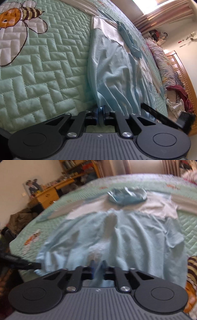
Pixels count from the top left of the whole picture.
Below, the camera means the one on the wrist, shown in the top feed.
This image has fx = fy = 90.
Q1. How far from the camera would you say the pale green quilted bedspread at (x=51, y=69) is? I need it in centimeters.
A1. around 12.0 cm

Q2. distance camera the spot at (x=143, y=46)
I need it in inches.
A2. around 33.4 in

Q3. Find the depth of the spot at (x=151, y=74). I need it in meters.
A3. around 0.564 m

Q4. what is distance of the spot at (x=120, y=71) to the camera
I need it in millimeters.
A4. around 238 mm

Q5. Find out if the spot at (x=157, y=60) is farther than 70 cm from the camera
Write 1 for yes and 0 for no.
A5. 1

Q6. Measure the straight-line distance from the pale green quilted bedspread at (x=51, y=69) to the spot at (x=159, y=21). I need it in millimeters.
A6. around 2784 mm

